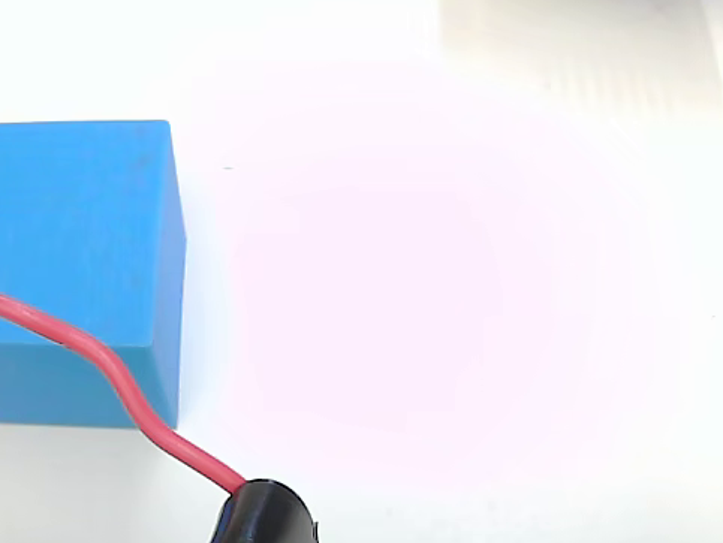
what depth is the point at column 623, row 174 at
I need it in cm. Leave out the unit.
28.5
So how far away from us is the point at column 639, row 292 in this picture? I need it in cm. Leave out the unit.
26.8
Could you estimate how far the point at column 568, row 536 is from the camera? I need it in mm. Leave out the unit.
236
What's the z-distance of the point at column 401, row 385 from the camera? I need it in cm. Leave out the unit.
25.0
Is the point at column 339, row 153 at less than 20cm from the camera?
No
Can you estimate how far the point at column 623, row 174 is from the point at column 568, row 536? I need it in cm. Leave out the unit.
10.6
